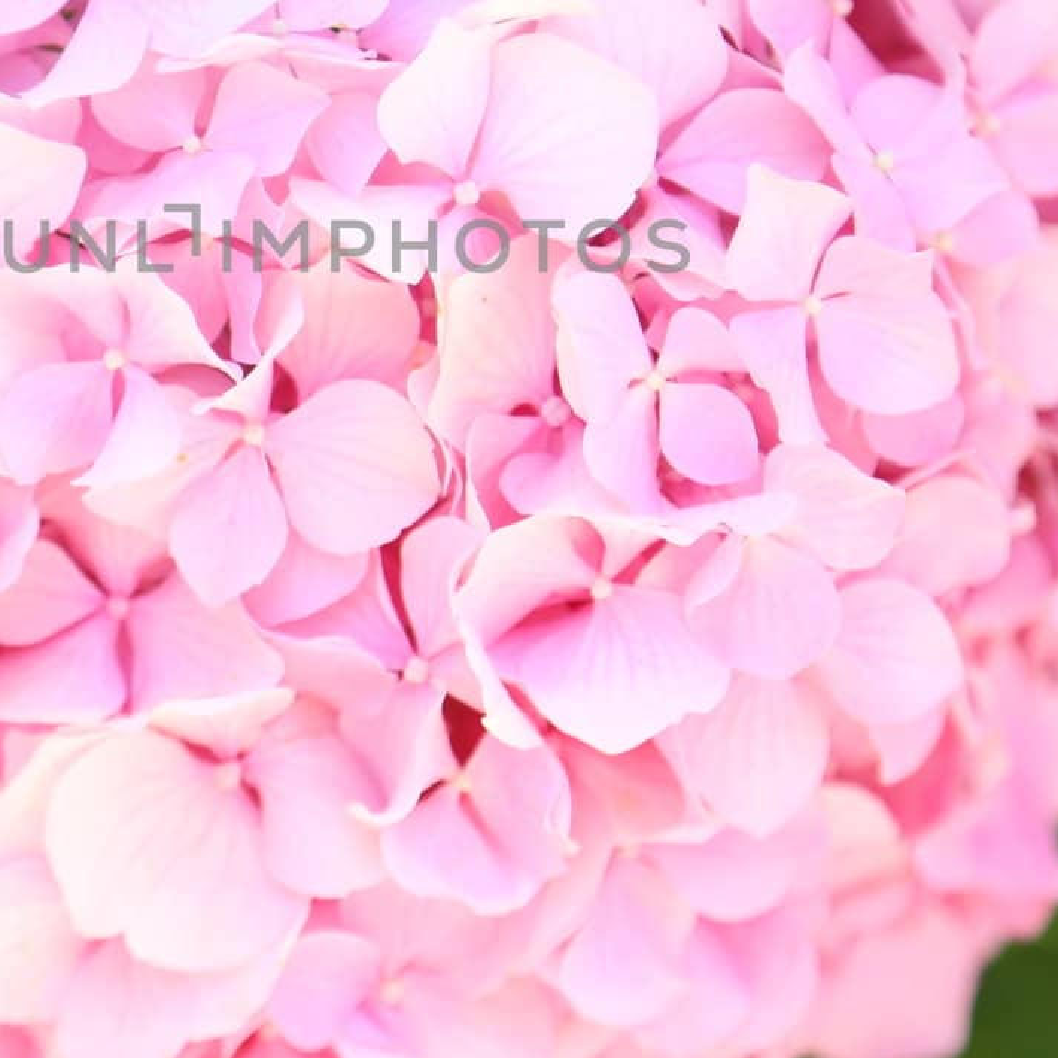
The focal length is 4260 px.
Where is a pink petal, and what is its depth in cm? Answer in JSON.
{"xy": [164, 857], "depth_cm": 39.4}
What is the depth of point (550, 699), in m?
0.386
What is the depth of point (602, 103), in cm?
38.6
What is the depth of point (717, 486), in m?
0.391
